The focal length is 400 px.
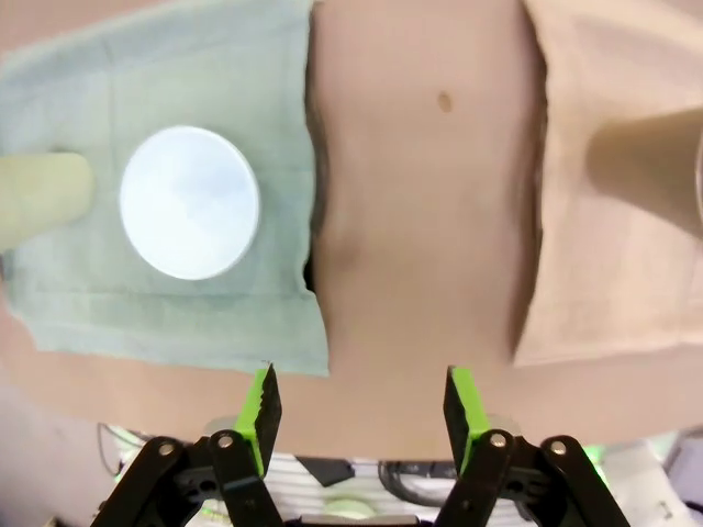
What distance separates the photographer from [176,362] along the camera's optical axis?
381 mm

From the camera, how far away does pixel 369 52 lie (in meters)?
0.282

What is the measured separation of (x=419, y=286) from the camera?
0.337 metres

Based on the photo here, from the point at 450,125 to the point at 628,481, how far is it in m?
0.613

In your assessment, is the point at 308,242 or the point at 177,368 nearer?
the point at 308,242

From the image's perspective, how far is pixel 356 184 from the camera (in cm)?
31.5

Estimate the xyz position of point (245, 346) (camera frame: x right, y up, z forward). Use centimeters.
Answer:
(-9.8, -6.9, 35.0)

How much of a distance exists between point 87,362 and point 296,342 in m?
0.281

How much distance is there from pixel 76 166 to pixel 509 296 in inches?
16.39

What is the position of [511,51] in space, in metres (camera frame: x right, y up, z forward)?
(0.127, 0.176, 0.271)

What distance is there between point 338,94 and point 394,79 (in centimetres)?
4.6

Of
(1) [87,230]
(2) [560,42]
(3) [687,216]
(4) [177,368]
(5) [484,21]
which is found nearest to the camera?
(3) [687,216]

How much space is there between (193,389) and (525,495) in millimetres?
376

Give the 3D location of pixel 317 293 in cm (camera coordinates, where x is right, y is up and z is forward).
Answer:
(-3.1, -2.1, 34.6)

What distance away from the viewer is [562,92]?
259 mm

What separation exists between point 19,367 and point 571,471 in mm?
639

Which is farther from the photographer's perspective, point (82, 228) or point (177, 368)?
point (177, 368)

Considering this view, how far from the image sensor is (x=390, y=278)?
33.7 cm

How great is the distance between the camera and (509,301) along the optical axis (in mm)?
335

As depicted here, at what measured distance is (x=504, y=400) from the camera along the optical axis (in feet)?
1.203

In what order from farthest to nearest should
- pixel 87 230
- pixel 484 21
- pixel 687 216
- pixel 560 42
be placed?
pixel 87 230
pixel 484 21
pixel 560 42
pixel 687 216

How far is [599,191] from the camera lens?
0.955 ft

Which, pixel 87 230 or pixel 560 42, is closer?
pixel 560 42
